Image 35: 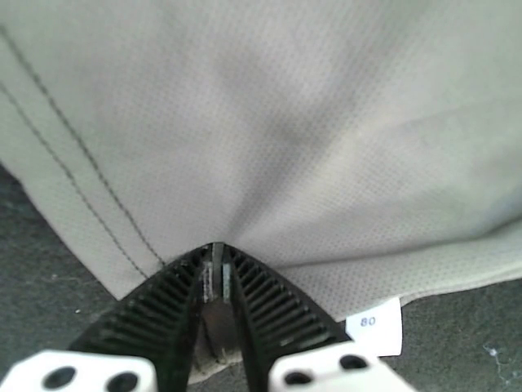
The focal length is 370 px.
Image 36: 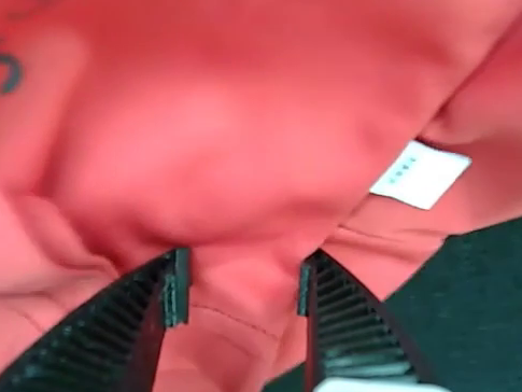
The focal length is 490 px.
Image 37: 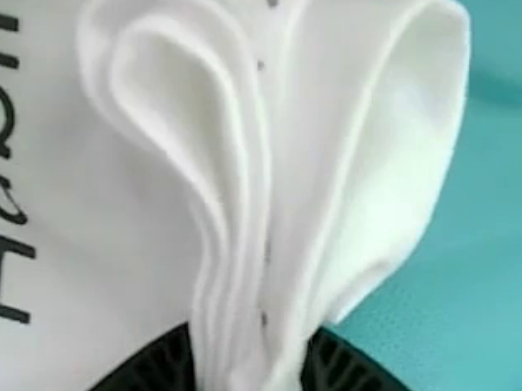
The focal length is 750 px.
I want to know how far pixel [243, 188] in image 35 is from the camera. 0.139 m
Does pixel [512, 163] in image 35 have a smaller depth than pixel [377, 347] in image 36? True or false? false
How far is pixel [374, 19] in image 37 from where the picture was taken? 0.119 m
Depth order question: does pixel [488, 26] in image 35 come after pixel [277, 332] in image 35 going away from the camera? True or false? true
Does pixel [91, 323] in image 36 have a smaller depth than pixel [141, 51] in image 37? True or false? true
